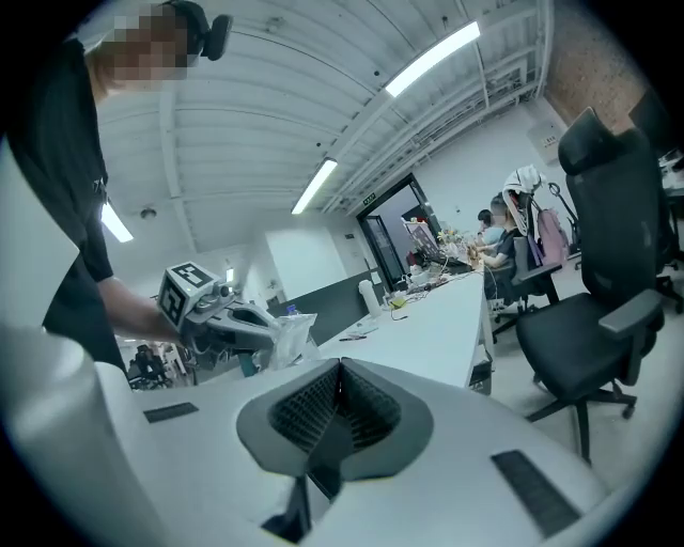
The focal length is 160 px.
the spot at (300, 143) behind the spot at (383, 358) (depth): 1.31 m.
greater camera distance (the spot at (337, 185), the spot at (363, 140)): The spot at (337, 185).
depth at the spot at (338, 139): 1.84 m.
